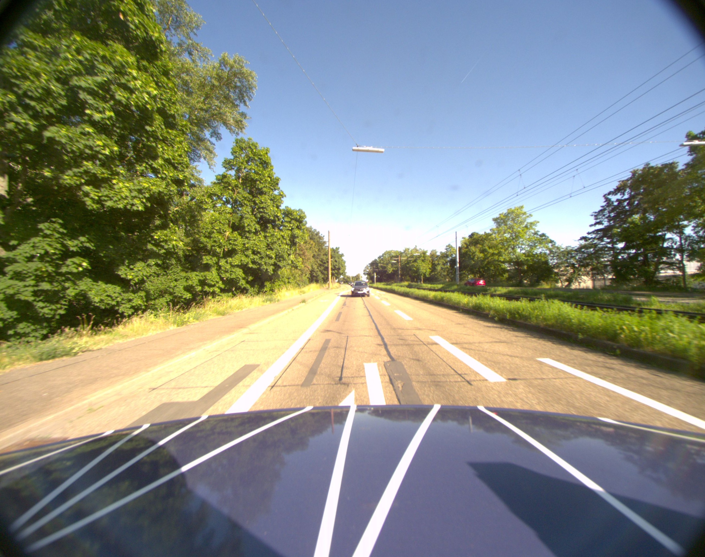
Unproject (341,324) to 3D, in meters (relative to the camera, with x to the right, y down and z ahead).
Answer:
(-0.48, 1.69, 9.71)

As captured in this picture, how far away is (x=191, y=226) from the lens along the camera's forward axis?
2898cm

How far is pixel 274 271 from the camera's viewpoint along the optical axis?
64.8 ft

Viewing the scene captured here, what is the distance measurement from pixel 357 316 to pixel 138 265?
907cm

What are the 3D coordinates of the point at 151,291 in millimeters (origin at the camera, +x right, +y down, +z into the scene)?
(-14276, 736, 17435)

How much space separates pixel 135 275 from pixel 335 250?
45.4 meters

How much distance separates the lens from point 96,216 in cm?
1002

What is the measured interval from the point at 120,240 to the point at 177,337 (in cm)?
477

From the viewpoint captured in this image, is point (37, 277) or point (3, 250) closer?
point (37, 277)

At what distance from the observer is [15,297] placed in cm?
616

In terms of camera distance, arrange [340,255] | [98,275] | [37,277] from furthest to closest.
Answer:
1. [340,255]
2. [98,275]
3. [37,277]

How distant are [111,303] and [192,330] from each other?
3.47 m

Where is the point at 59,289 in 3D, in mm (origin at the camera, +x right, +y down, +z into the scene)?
(-8683, 243, 7299)

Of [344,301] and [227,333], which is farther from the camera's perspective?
[344,301]

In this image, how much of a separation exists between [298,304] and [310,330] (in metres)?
9.53

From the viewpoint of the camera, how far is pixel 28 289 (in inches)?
253

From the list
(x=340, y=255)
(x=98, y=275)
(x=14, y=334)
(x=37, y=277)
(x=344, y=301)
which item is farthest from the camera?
(x=340, y=255)

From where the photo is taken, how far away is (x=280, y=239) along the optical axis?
19.9 meters

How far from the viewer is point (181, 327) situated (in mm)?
8893

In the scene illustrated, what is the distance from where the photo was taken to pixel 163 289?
18615 millimetres

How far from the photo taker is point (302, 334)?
26.4 ft

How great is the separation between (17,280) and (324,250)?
48.4 metres

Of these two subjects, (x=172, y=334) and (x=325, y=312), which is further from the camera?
(x=325, y=312)
